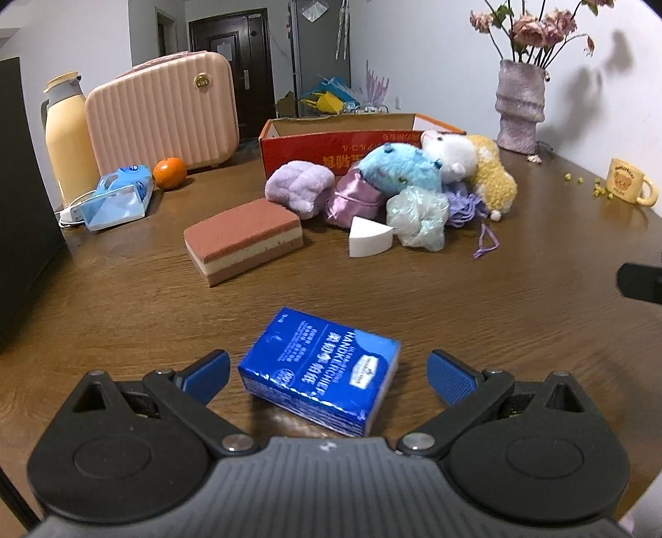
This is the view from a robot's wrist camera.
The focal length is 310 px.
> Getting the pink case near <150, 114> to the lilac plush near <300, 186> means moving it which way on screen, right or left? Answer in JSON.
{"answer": "right"}
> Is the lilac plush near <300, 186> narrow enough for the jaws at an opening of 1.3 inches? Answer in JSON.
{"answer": false}
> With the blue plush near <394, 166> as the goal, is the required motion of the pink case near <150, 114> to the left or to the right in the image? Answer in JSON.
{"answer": "right"}
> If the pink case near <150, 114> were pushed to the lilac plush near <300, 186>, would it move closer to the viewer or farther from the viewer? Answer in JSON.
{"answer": "closer"}
